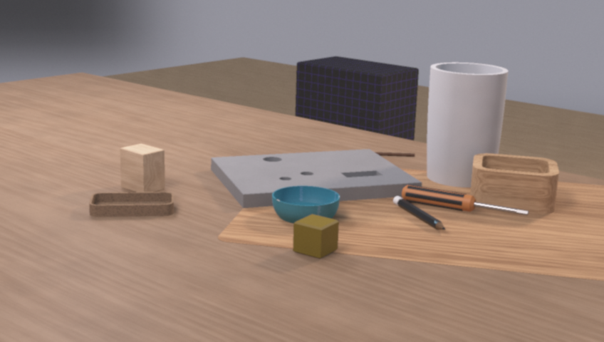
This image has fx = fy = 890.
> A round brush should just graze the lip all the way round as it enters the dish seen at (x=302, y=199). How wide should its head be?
2 in
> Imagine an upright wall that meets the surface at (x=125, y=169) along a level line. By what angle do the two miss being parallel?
0°
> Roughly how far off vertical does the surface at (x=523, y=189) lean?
0°
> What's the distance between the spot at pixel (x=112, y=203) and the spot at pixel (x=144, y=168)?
2 in
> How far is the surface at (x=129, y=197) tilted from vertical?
0°
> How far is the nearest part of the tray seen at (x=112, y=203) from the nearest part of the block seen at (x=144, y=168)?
1 in
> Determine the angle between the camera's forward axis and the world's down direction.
74°
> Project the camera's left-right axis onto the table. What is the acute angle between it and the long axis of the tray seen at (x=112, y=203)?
8°
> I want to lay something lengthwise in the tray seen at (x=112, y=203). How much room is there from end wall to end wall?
3 in
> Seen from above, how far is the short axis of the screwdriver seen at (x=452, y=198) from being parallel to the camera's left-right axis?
64°
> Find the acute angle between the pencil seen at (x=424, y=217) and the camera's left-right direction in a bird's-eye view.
67°
